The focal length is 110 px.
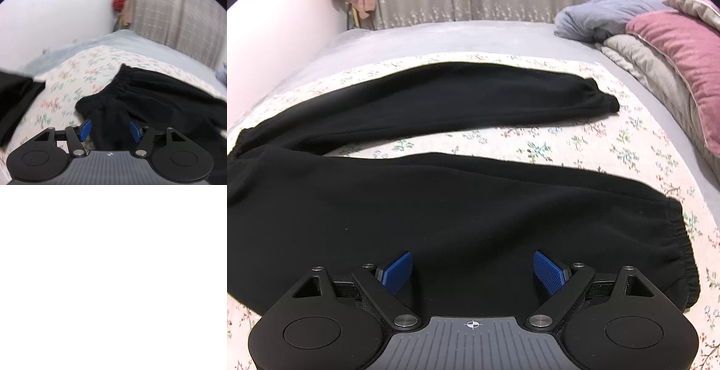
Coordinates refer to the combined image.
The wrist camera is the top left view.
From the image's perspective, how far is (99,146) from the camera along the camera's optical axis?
16.0 cm

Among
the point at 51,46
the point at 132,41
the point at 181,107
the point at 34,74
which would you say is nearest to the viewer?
the point at 181,107

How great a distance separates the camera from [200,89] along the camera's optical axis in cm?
33.0

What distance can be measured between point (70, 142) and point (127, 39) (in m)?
1.014

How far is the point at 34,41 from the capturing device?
765 mm

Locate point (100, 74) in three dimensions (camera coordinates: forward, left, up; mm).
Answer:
(370, 33, 87)

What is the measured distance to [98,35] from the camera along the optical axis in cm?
164.0

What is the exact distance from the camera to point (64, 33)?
1.061 metres

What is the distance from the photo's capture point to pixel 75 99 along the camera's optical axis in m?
0.266

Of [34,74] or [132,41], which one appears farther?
[132,41]

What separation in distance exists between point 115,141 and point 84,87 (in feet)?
0.630

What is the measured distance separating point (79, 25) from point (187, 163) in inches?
64.25

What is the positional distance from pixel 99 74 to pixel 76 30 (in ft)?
4.150

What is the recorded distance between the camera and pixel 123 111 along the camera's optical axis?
219 mm

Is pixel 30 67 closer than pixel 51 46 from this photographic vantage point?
Yes

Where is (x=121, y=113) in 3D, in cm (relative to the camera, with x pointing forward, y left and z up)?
(21.1, -2.2, -2.9)

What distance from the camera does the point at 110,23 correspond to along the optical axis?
1.721 meters

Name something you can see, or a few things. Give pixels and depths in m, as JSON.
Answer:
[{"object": "elastic waistband", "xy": [119, 87], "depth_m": 0.282}, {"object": "curtain", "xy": [177, 21], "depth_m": 1.278}, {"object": "white wall", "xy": [50, 21], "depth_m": 0.785}]
